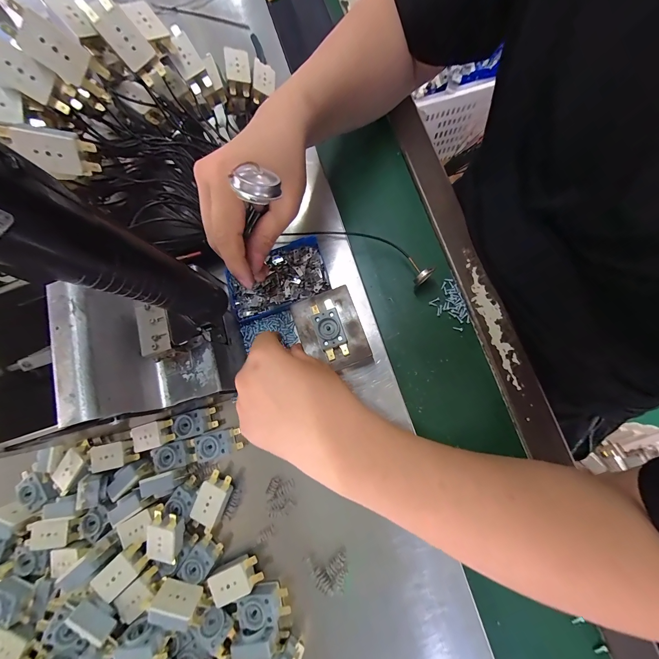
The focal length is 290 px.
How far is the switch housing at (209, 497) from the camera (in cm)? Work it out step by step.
Edge pixels: (228, 475), (205, 531)
Real size ≈ 6.2 cm
Apparent size = √((228 − 205)² + (531 − 475)²) = 61 px
Depth = focal length × real size ÷ apparent size = 290 × 6.2 ÷ 61 = 29.5 cm
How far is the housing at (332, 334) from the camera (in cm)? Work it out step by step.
Edge pixels: (315, 302), (337, 359)
Real size ≈ 6.1 cm
Apparent size = √((337 − 315)² + (359 − 302)²) = 61 px
Depth = focal length × real size ÷ apparent size = 290 × 6.1 ÷ 61 = 29.0 cm
